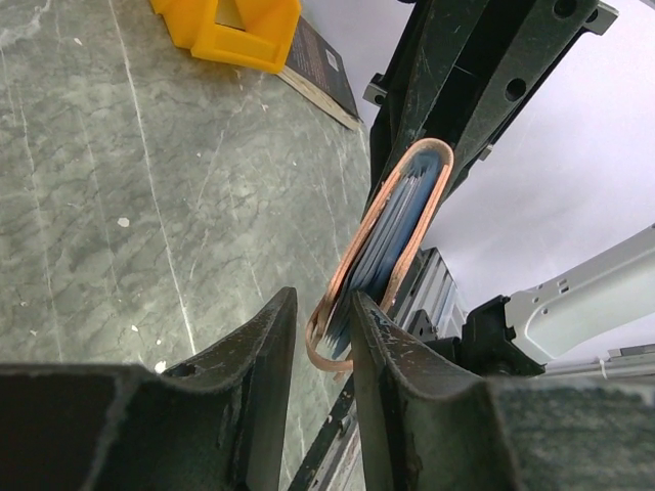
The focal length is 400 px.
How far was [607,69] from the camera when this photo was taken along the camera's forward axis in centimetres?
53.3

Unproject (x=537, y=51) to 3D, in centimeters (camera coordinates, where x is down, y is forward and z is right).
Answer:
(-7.9, 15.9, 8.5)

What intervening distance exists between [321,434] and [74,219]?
0.260 m

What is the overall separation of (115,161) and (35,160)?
4.8cm

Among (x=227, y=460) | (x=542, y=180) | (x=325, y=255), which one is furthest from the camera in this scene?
(x=542, y=180)

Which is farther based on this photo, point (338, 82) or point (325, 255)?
point (338, 82)

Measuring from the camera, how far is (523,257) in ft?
2.258

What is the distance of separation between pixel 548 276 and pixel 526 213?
122 millimetres

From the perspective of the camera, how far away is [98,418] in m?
0.031

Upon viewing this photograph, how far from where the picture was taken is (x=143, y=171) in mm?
281

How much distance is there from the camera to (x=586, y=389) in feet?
0.108

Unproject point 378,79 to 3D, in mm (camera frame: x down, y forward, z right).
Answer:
(-95, 224, 29)

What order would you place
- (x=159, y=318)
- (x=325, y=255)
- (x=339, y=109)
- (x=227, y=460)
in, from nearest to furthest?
1. (x=227, y=460)
2. (x=159, y=318)
3. (x=325, y=255)
4. (x=339, y=109)

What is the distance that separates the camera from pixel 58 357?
0.203 m

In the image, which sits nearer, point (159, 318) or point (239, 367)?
point (239, 367)

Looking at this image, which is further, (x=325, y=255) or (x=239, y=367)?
(x=325, y=255)

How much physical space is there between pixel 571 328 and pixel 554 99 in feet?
1.213

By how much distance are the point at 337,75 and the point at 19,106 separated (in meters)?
0.451

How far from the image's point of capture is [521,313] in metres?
0.393

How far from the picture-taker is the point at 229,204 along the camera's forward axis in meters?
0.340

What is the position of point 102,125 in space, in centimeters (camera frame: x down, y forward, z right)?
(-8.2, 26.5, -14.9)

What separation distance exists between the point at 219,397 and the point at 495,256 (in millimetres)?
726

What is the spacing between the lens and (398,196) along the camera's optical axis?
0.154 meters
